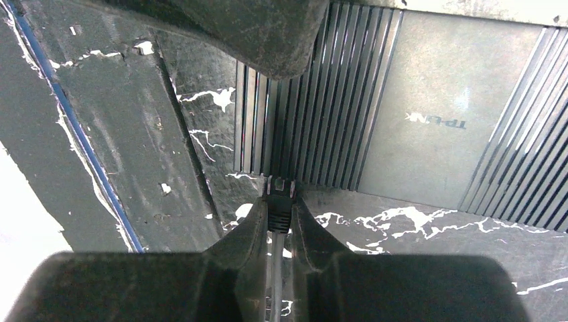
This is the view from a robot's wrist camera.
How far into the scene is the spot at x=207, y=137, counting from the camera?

It's about 5.8 in away.

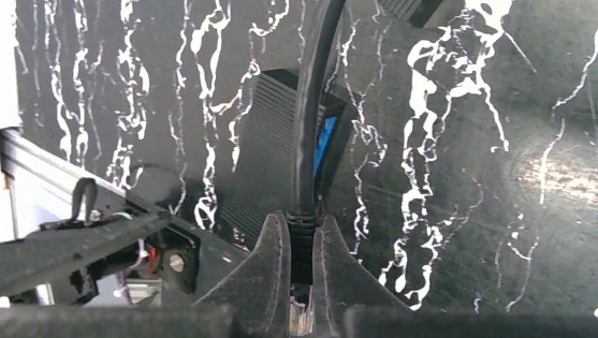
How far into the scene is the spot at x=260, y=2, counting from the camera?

It's about 14.9 in away.

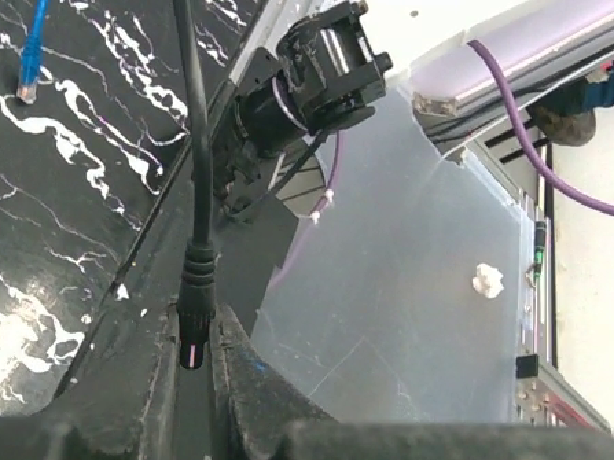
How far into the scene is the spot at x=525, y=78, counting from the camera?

It's about 30.5 in away.

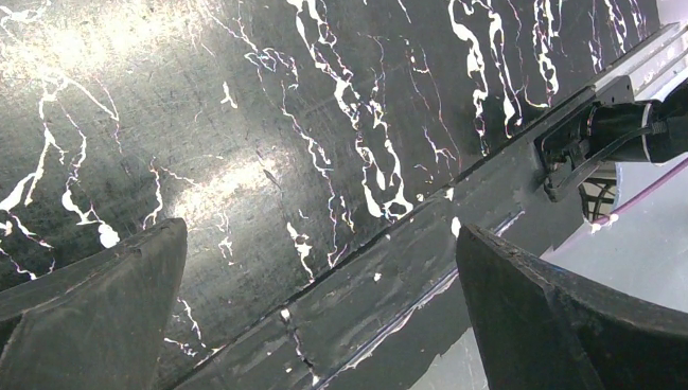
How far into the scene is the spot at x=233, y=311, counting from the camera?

It's about 10.8 in away.

